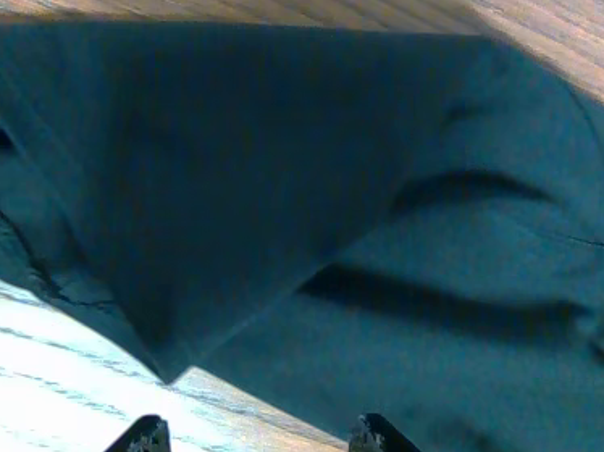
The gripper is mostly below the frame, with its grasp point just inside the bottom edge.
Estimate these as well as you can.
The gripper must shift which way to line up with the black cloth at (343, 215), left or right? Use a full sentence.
With respect to the fingers, the black cloth at (343, 215) is located on the right.

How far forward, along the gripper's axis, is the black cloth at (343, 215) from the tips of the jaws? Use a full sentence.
The forward distance from the fingertips along the tool axis to the black cloth at (343, 215) is 2.9 inches.

